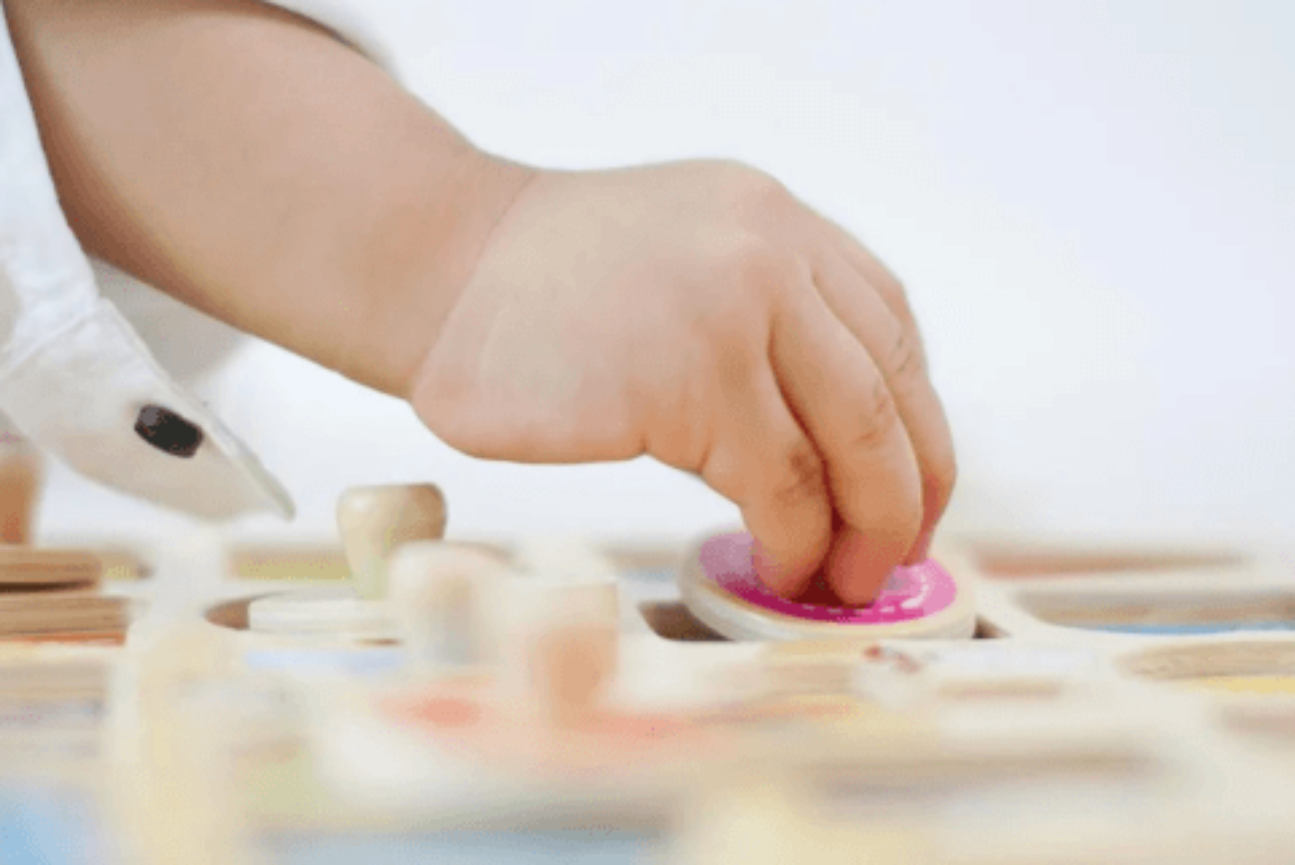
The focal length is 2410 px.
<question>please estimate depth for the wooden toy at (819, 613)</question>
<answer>Around 16.2 inches.</answer>
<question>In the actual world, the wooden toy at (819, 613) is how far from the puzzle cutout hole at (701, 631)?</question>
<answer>Around 1.0 inches.</answer>
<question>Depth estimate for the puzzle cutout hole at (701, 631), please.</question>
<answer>Around 16.9 inches.</answer>
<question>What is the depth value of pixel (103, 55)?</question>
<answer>Around 17.1 inches.</answer>
